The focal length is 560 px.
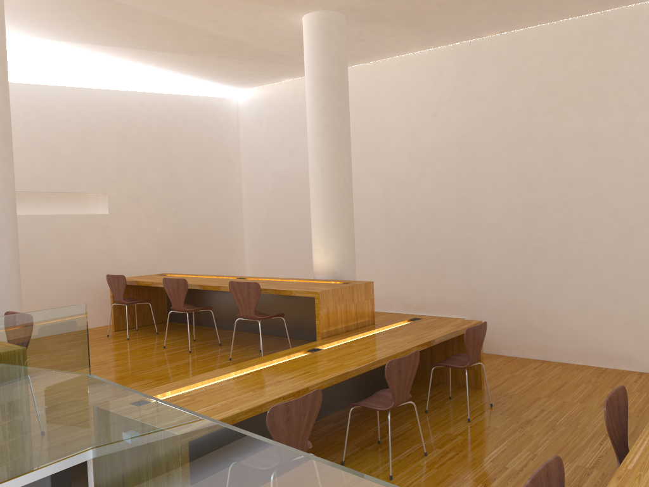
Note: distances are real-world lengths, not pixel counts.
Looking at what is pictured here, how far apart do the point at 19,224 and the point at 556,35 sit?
6.01 m

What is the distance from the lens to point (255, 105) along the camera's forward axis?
8.41m

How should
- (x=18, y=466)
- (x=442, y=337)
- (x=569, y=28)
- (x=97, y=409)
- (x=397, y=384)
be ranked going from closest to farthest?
(x=18, y=466) < (x=97, y=409) < (x=397, y=384) < (x=442, y=337) < (x=569, y=28)

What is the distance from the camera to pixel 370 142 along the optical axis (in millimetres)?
7124

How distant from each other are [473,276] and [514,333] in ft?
2.48

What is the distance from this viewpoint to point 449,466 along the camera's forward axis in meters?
3.45

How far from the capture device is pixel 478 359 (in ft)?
14.5

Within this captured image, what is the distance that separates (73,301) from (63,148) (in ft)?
5.90

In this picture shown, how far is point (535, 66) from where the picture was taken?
5771mm

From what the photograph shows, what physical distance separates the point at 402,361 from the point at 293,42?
4217 mm

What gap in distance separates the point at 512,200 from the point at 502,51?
1589mm

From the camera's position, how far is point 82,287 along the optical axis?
674 centimetres

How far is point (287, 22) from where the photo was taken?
5643 mm

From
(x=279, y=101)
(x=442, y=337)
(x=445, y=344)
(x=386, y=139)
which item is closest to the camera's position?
(x=442, y=337)

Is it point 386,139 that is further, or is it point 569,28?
point 386,139

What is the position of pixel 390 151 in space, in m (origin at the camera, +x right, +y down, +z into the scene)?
(0.82, -1.14, 6.94)

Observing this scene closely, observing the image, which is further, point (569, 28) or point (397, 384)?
point (569, 28)

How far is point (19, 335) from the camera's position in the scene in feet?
8.83

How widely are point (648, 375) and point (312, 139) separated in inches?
150

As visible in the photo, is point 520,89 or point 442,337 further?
point 520,89

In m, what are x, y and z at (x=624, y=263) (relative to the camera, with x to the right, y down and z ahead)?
(2.85, 0.19, 5.34)

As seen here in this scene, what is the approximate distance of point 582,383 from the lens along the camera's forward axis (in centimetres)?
502

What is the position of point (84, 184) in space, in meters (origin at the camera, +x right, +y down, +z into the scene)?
(-2.89, -0.71, 6.77)
